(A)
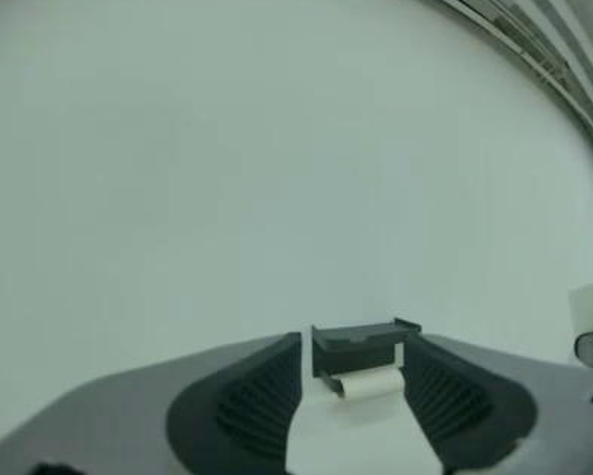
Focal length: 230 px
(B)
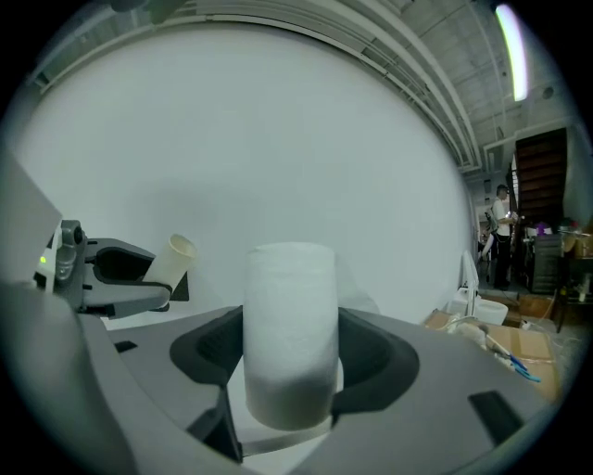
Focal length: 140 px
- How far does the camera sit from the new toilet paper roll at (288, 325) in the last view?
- 78 mm.
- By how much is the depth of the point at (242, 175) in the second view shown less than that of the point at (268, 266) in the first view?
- 85 mm.
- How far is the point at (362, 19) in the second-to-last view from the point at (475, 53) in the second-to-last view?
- 675 mm.
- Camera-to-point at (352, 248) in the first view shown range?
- 418 mm.
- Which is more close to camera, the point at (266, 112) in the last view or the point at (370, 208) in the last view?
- The point at (266, 112) in the last view.
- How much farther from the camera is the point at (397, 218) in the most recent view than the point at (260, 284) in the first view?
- 122 mm.
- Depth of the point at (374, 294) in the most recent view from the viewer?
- 430 mm.
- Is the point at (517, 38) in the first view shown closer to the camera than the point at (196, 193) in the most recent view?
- No.
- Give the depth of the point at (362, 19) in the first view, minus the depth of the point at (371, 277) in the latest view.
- 112 mm.
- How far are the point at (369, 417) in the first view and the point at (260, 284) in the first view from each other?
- 332 mm.
